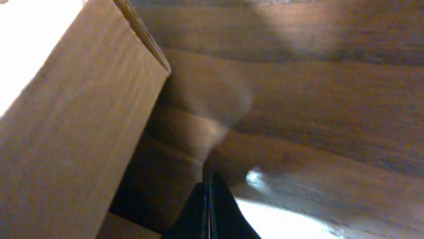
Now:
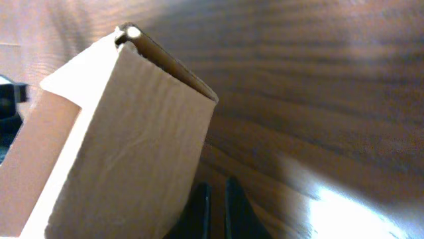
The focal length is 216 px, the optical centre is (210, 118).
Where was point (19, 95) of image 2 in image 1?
out of view
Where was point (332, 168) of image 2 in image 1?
[220, 78]
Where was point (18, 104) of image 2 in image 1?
out of view
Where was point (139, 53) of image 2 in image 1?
moved
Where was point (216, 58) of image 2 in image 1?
out of view
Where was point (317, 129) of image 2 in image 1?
[202, 34]
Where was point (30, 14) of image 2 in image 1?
out of view
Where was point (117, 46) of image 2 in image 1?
moved
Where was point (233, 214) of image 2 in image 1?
on the gripper
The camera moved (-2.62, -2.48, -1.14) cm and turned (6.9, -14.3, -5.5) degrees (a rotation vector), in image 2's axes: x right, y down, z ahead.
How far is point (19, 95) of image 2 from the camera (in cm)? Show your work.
In image 1: out of view, so can't triangulate
Estimated depth ≈ 24.1 cm
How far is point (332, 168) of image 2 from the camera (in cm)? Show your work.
In image 1: (220, 78)
Lens distortion: small
With the camera's turn undone = (220, 78) rotated by (-6.9, 14.3, 5.5) degrees = (278, 107)
Shift in y = 107 - 168 = -61 px
Pixels from centre = 107 - 118 = -11 px
Depth = (focal length * move down - pixels from centre * move ahead) / shift = (216 * (-2.48) - (-11) * (-1.14)) / (-61) = (-535.68 - 12.54) / (-61) = -548.22 / (-61) = 9.0 cm
